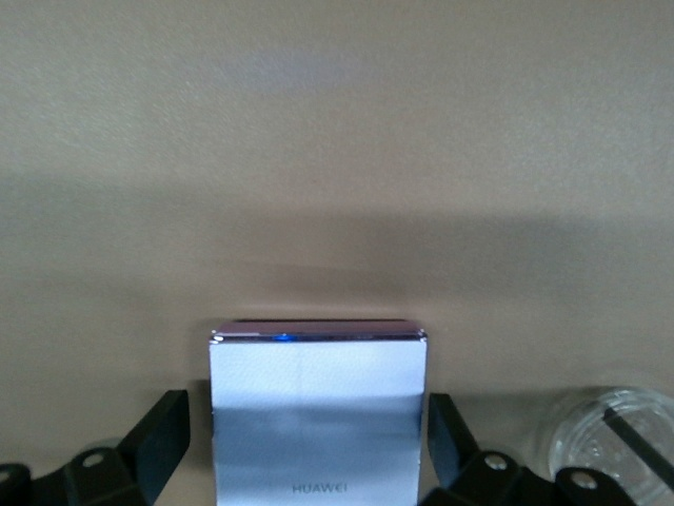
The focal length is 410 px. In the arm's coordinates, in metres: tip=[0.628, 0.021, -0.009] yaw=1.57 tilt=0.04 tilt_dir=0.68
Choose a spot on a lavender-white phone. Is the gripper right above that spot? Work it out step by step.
Lavender-white phone: pixel (316, 407)
Spot straight below the gripper: (312, 403)
Offset right in the picture ≈ 0.002 m
Offset up in the picture ≈ 0.008 m
Picture right, in the arm's axes = (cos(yaw), sin(yaw)) = (cos(1.57), sin(1.57)) = (0.001, 1.000)
Picture up, in the arm's axes = (-sin(yaw), cos(yaw)) = (-1.000, 0.001)
Move = offset right × picture right + offset up × picture up = 0.002 × (0.001, 1.000) + 0.008 × (-1.000, 0.001) = (-0.008, 0.002) m
Goal = tip + move = (0.628, 0.021) + (-0.008, 0.002) = (0.620, 0.023) m
Distance to move = √((-0.008)² + 0.002²) = 0.008 m
Lined up (within 0.02 m)? 0.008 < 0.02, so yes
